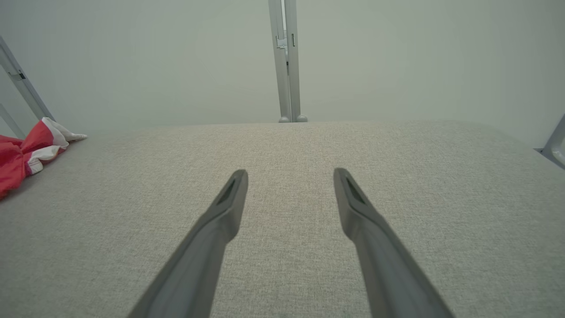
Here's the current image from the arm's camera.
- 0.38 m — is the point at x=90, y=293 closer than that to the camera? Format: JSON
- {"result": true}
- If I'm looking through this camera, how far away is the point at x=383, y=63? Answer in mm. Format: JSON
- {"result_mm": 574}
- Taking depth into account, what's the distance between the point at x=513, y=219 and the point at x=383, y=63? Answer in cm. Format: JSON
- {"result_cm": 48.2}
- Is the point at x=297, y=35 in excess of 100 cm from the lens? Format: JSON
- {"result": false}
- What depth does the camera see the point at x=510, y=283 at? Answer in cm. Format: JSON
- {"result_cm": 16.4}
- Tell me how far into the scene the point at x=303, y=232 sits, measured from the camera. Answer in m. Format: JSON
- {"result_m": 0.215}
